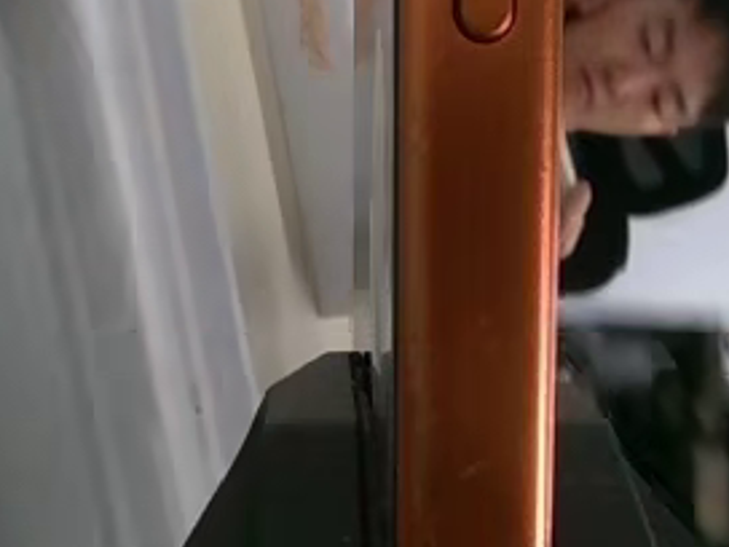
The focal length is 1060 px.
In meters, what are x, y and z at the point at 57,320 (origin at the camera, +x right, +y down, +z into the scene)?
(-0.045, 0.007, 0.152)

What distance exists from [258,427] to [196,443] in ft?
0.40

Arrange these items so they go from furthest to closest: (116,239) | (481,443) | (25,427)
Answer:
(116,239), (25,427), (481,443)

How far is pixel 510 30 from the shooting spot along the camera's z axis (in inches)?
2.38

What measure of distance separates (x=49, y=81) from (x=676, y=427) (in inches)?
6.29

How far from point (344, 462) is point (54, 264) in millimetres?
93

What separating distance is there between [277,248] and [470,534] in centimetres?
23.2

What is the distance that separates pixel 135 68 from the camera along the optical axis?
7.63 inches

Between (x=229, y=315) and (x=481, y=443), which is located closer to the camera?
(x=481, y=443)

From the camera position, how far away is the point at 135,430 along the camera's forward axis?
0.568 feet

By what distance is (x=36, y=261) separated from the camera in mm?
148

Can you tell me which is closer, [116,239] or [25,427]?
[25,427]

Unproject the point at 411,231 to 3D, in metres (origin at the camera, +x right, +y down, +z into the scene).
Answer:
(0.003, -0.002, 0.061)

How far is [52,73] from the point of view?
0.540 feet

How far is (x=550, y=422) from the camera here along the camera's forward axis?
0.06 metres

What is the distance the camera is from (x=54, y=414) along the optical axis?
14.5 centimetres

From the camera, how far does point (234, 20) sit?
0.28 metres

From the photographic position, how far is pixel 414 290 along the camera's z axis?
0.198 feet

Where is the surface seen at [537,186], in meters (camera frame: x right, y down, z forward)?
(0.010, -0.005, 0.061)

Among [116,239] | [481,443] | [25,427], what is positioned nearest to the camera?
[481,443]

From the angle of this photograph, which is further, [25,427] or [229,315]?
[229,315]

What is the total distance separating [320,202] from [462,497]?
0.849ft
